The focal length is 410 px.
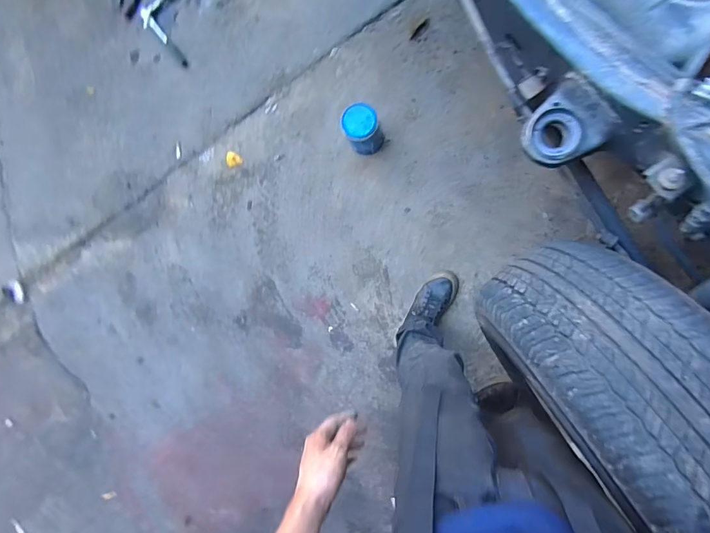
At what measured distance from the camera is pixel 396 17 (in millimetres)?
1360

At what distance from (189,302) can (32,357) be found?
66.9 centimetres

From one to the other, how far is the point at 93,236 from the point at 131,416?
0.655m

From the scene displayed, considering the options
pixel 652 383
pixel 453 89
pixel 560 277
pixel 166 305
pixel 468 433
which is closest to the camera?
pixel 652 383

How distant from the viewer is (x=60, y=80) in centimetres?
161.0

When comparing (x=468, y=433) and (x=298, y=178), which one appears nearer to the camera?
(x=468, y=433)

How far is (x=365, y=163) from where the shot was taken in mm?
1360

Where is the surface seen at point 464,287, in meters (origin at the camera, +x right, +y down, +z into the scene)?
(0.354, 0.067, 1.284)

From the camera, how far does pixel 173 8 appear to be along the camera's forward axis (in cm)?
153.2

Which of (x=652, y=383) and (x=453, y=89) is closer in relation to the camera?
(x=652, y=383)

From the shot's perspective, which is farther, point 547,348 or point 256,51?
point 256,51

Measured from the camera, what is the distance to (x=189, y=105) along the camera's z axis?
1.469 metres

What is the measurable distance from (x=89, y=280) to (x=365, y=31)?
1306 millimetres

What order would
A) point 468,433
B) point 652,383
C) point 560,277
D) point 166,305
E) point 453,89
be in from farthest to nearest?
1. point 166,305
2. point 453,89
3. point 560,277
4. point 468,433
5. point 652,383

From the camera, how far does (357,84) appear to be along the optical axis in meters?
1.390

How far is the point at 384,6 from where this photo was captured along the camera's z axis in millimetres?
1369

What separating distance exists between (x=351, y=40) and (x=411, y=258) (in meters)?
0.770

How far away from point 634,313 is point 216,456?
1.355m

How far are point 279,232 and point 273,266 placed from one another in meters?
0.115

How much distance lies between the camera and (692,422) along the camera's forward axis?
0.480m

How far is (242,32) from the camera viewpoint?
1.459 meters

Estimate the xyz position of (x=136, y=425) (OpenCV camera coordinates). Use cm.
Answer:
(-75.9, 55.8, 149.4)

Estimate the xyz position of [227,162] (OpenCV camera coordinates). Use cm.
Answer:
(-43.7, -35.9, 145.8)
